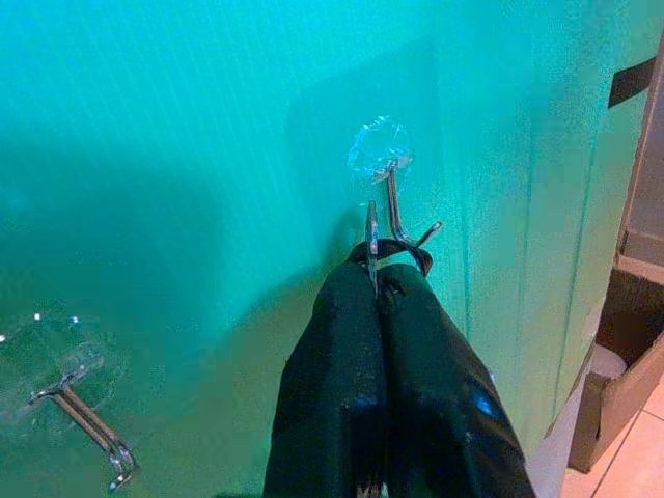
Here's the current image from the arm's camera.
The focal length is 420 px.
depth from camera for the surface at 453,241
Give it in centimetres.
14.7 centimetres
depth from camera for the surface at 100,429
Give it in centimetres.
8.5 centimetres
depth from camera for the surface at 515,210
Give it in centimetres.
17.5 centimetres
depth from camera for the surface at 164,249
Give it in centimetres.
8.1 centimetres
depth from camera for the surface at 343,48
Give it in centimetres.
9.3 centimetres
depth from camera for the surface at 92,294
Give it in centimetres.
7.6 centimetres
